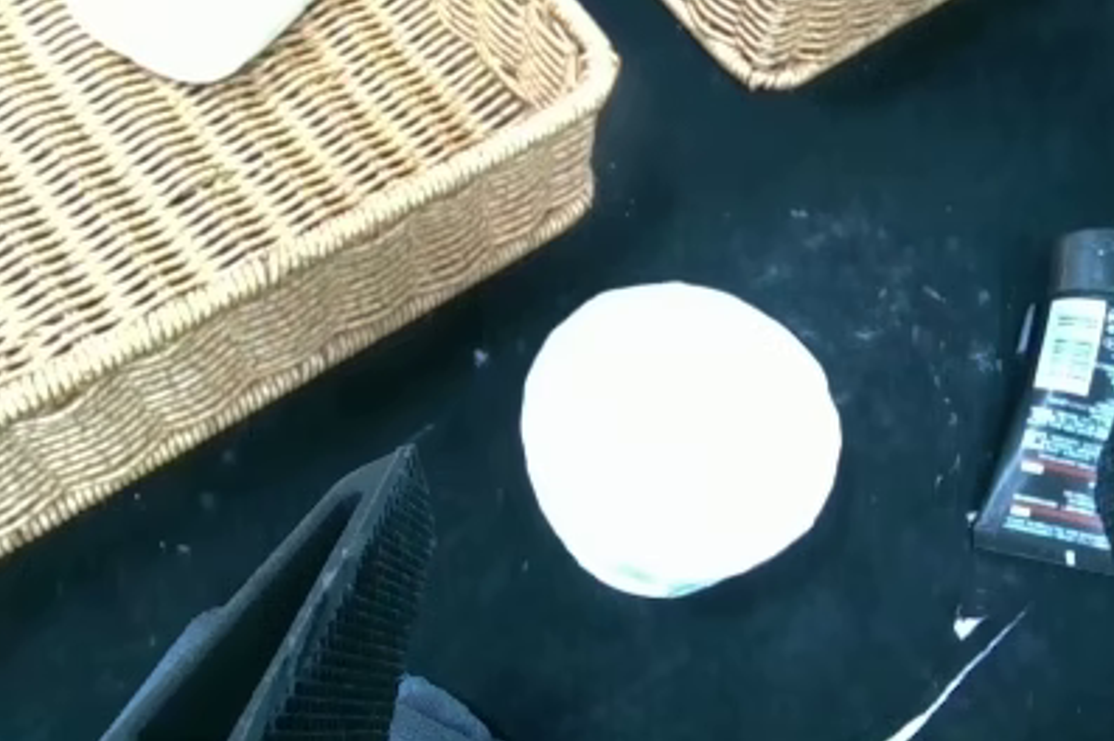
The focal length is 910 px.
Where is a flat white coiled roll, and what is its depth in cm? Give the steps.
Pixel: (683, 439)
Edge pixels: (532, 481), (828, 382)
Size in pixels = √((828 - 532)² + (481 - 382)²) = 312 px
Physical size ≈ 10.5 cm
Distance from the camera = focal length · physical size / size in pixels = 910 · 10.5 / 312 = 30.6 cm
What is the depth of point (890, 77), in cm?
41.4
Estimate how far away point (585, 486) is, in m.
0.28
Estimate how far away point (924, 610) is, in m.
0.33
